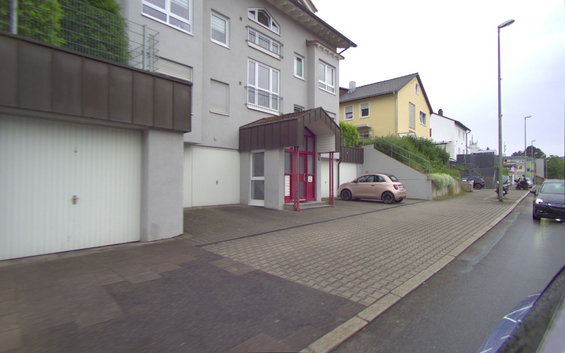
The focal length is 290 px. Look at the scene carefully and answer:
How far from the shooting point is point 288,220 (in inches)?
348

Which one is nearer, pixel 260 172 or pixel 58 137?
pixel 58 137

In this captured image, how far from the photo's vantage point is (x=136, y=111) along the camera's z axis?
5.85 meters

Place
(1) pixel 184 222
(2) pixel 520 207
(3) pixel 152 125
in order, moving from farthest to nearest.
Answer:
(2) pixel 520 207 > (1) pixel 184 222 > (3) pixel 152 125

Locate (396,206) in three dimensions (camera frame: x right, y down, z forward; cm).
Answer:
(530, 144, 1320)

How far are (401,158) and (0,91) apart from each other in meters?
19.5

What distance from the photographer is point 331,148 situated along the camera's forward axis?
12.9m

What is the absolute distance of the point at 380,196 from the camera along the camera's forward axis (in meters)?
15.0

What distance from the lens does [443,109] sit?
159ft

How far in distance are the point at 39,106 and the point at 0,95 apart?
470 millimetres

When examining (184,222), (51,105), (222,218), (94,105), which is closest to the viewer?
(51,105)

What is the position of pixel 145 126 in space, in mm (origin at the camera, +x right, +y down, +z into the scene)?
(-2808, -949, 6146)

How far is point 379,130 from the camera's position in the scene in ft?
91.1

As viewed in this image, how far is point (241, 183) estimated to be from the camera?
1294 cm

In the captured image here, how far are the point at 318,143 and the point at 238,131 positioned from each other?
3672 millimetres

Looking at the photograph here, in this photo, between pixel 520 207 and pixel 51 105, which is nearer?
pixel 51 105

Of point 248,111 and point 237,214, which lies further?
point 248,111

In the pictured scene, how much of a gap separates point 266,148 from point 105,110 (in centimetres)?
705

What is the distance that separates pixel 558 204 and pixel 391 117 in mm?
17896

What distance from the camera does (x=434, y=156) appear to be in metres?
21.5

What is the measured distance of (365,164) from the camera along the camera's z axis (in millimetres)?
21192

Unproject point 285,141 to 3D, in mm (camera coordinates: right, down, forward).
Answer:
(240, -1153, 11119)

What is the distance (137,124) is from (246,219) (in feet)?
13.4
